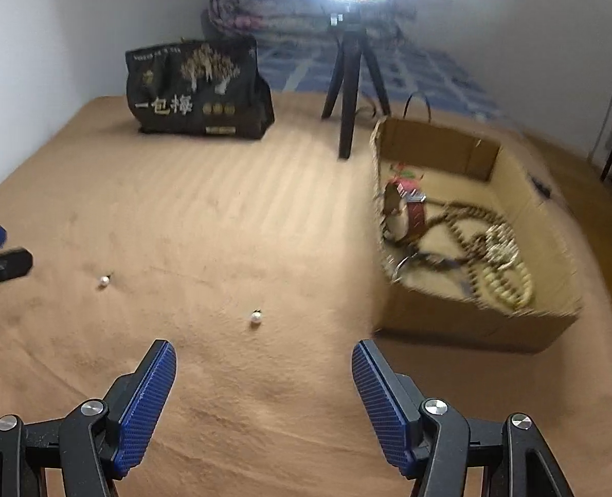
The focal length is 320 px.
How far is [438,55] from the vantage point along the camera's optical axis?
113.9cm

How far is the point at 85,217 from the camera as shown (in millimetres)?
309

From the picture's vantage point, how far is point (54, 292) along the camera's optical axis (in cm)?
23.4

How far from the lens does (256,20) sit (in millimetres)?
929

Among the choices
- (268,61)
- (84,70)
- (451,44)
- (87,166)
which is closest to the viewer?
(87,166)

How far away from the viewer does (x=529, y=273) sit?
0.248 m

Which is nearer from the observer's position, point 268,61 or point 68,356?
point 68,356

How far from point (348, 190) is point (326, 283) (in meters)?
0.133

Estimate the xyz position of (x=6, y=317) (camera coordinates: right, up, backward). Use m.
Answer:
(-0.299, -0.068, -0.206)

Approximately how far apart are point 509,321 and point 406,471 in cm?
15.4

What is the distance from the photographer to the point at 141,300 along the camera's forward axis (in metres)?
0.235

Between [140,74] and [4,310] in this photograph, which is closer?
[4,310]

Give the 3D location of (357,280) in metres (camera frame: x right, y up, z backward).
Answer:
(0.042, -0.026, -0.257)

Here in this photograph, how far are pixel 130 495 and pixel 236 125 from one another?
43.6 cm

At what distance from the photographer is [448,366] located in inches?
8.09

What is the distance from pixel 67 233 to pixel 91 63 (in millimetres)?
561

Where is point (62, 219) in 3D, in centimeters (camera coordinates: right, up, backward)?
(-29.9, 4.1, -30.7)

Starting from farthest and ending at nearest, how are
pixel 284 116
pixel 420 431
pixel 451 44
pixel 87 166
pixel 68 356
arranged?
pixel 451 44 → pixel 284 116 → pixel 87 166 → pixel 68 356 → pixel 420 431

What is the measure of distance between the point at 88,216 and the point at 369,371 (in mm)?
358

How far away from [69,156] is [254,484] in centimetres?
55.8

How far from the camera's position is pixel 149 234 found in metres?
0.290

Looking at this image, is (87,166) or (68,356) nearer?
(68,356)

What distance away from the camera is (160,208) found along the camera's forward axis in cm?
31.8
